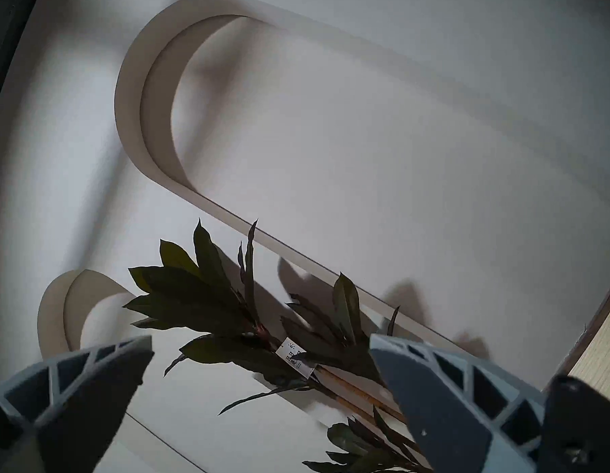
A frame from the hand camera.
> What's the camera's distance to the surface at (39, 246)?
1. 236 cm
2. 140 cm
2. 140 cm
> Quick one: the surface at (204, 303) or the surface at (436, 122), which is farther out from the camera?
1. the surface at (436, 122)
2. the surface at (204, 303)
1. the surface at (436, 122)
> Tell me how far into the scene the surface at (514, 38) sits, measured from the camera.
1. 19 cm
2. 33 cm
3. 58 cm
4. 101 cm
4. 101 cm
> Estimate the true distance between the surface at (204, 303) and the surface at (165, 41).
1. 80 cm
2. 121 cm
2. 121 cm
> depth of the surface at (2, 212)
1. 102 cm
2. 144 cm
2. 144 cm
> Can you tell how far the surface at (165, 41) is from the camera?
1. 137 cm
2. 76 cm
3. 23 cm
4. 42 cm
1. 137 cm
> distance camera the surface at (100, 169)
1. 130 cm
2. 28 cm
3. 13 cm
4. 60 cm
1. 130 cm
